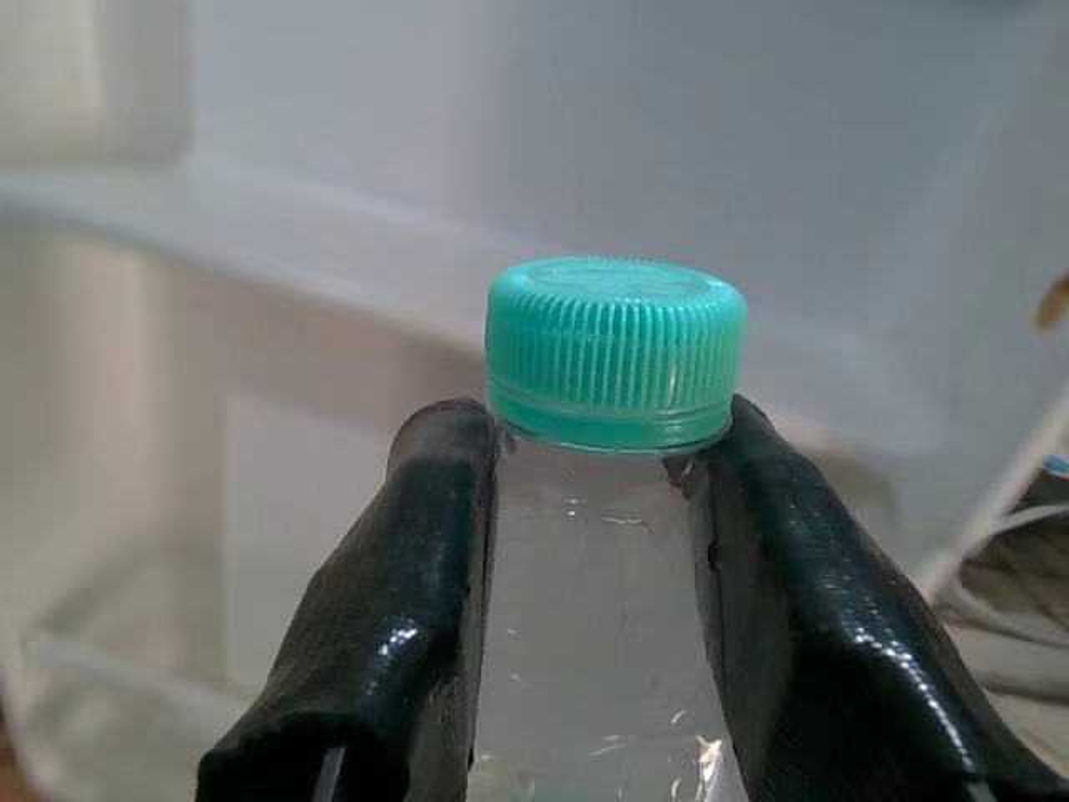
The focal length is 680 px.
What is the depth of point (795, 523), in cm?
6.6
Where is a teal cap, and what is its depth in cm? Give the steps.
Position in the image: (613, 348)
Opposite edges: (485, 344), (740, 365)
Apparent span = sqrt((740 - 485)^2 + (365 - 344)^2) = 256 px
Actual span ≈ 3.0 cm
Distance from the camera = focal length * actual span / apparent span = 680 * 3.0 / 256 = 8.0 cm
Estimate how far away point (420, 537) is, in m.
0.063
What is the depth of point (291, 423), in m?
0.307
